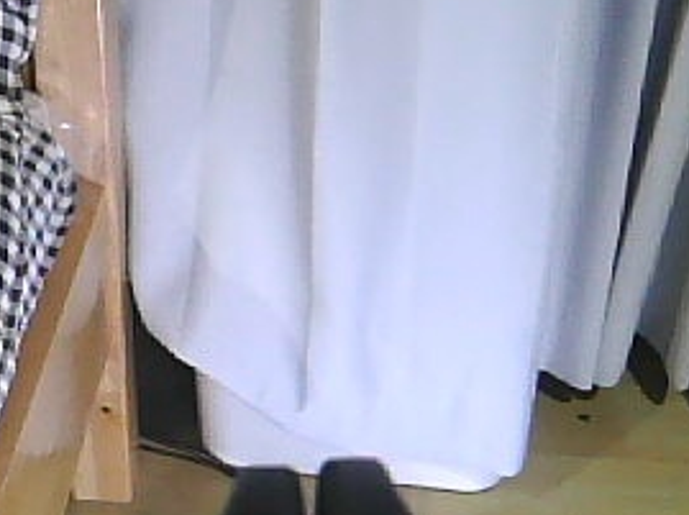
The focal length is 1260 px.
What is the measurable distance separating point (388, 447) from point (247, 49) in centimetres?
44.9

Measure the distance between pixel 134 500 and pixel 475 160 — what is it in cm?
52.2

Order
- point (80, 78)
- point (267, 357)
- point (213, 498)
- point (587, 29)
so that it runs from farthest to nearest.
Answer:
1. point (213, 498)
2. point (267, 357)
3. point (587, 29)
4. point (80, 78)

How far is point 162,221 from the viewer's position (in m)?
1.183

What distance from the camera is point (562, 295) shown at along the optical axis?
1.421 meters

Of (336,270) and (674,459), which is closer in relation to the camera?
(336,270)

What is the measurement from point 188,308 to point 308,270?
121 millimetres

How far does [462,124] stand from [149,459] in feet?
1.761

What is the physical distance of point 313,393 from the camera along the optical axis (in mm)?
1245

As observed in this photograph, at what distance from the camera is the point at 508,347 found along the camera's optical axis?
1.266 m

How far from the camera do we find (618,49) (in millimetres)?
1234

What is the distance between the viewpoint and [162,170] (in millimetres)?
1167

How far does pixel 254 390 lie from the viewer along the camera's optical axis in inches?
48.53

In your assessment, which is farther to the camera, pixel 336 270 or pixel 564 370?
pixel 564 370

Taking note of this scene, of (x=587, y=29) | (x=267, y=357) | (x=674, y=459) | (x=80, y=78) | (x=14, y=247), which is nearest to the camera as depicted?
(x=14, y=247)

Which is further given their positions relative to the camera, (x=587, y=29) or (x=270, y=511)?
(x=587, y=29)

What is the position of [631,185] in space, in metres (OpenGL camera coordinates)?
(0.307, 0.077, -1.368)

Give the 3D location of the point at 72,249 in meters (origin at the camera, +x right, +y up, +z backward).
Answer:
(-0.220, 0.006, -1.024)

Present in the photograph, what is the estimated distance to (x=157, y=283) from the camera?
3.930ft

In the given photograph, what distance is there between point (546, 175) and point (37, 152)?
1.540 ft

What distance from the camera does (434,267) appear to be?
1215 millimetres

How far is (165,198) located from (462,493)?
1.611 feet

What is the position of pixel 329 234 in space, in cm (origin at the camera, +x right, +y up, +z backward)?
(-1.4, 2.1, -116.2)
